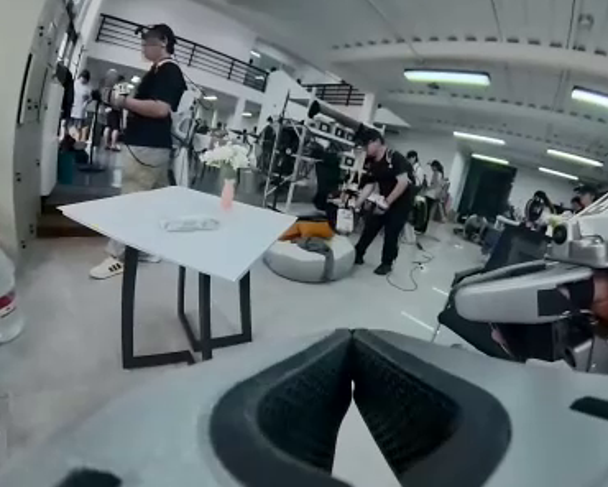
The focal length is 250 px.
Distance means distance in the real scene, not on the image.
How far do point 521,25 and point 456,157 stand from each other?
10.859 feet

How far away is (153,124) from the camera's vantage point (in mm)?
1416

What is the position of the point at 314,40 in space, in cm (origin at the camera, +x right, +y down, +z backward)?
(5.9, -318.2, -315.1)

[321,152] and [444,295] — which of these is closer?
[444,295]

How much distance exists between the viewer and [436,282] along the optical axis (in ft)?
8.636

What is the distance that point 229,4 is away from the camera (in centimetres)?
222.8

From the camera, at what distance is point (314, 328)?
1.669m

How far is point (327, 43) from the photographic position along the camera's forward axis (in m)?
3.187

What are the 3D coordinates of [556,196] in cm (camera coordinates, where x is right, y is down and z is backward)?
(561.1, -87.7, -378.2)

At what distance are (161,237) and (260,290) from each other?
1.307 metres

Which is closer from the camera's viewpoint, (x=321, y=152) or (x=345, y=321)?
(x=345, y=321)

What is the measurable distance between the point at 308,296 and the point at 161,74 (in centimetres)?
190.7

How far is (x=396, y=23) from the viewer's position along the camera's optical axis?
211.8 centimetres

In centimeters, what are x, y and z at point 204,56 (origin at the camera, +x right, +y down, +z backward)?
(-306.0, -517.1, -581.4)

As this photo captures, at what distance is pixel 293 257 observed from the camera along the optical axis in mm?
2173

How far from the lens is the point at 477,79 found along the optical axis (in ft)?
6.904

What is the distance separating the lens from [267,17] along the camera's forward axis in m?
2.576

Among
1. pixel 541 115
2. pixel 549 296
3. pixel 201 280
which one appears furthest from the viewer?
pixel 541 115

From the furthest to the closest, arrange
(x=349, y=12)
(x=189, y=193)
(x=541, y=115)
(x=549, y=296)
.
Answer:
1. (x=541, y=115)
2. (x=349, y=12)
3. (x=189, y=193)
4. (x=549, y=296)

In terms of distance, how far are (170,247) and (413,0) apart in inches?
116.17

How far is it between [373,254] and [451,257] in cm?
150.7

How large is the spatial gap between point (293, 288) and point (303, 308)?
0.275 m

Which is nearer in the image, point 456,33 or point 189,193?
point 189,193
